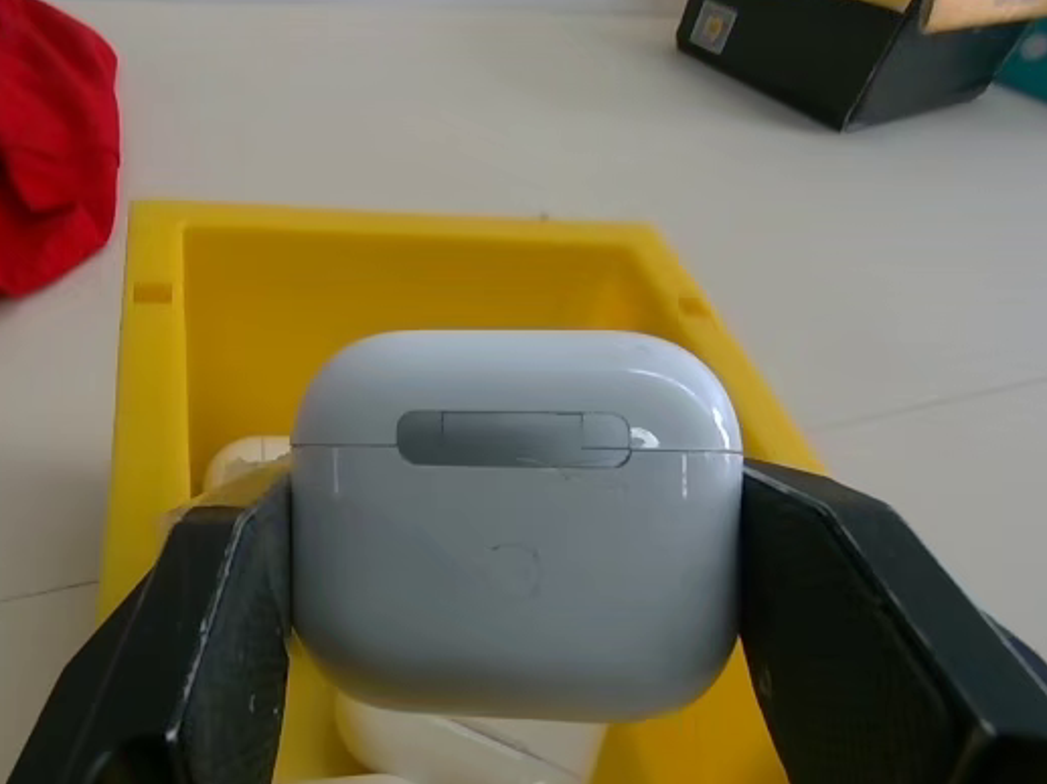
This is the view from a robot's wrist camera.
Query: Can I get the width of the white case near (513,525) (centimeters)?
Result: approx. 4.9 cm
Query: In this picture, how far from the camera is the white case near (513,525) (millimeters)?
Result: approx. 85 mm
